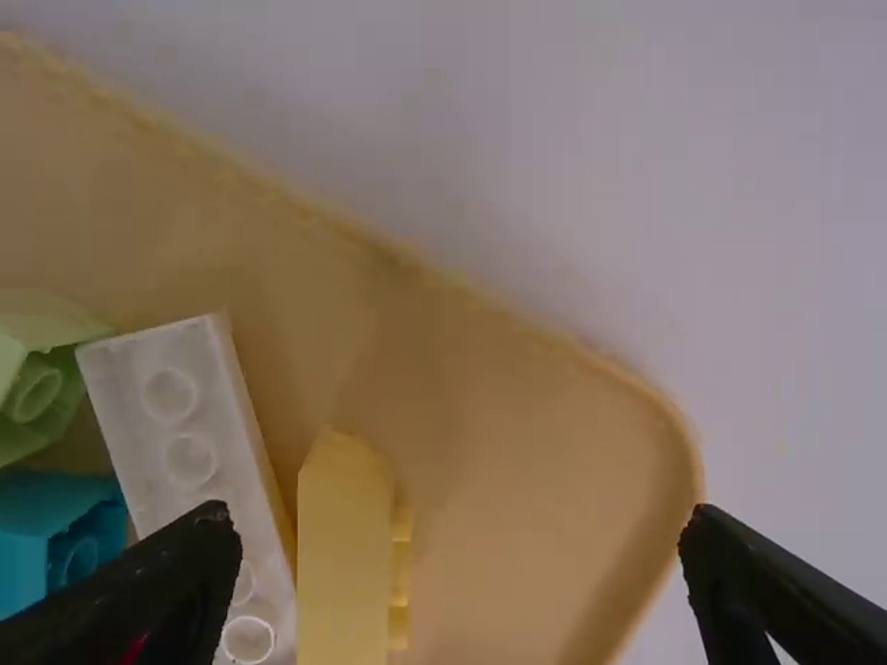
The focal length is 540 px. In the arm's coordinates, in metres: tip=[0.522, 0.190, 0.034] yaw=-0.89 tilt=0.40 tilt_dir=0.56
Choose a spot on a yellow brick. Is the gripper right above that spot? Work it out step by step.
Yellow brick: pixel (344, 556)
Going straight down, the gripper lands at: (447, 456)
Error right in the image: about -0.023 m
Error up in the image: about -0.012 m
Image right, in the arm's axes = (cos(yaw), sin(yaw)) = (cos(-0.89), sin(-0.89)) = (0.629, -0.777)
Image up, in the arm's axes = (-sin(yaw), cos(yaw)) = (0.777, 0.629)
Move = error right * image right + error up * image up = -0.023 * (0.629, -0.777) + (-0.012) * (0.777, 0.629) = (-0.024, 0.010) m
Goal = tip + move = (0.522, 0.190) + (-0.024, 0.010) = (0.498, 0.200) m
Length of the move = sqrt((-0.024)^2 + 0.010^2) = 0.026 m
Lined up (within 0.02 m)? 0.026 >= 0.02, so no
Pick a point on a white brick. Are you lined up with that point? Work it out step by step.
White brick: pixel (196, 459)
Going straight down, the gripper lands at: (447, 456)
Error right in the image: about -0.060 m
Error up in the image: about 0.004 m
Image right, in the arm's axes = (cos(yaw), sin(yaw)) = (cos(-0.89), sin(-0.89)) = (0.629, -0.777)
Image up, in the arm's axes = (-sin(yaw), cos(yaw)) = (0.777, 0.629)
Move = error right * image right + error up * image up = -0.060 * (0.629, -0.777) + 0.004 * (0.777, 0.629) = (-0.035, 0.049) m
Goal = tip + move = (0.522, 0.190) + (-0.035, 0.049) = (0.487, 0.239) m
Length of the move = sqrt((-0.035)^2 + 0.049^2) = 0.060 m
Lined up (within 0.02 m)? 0.060 >= 0.02, so no
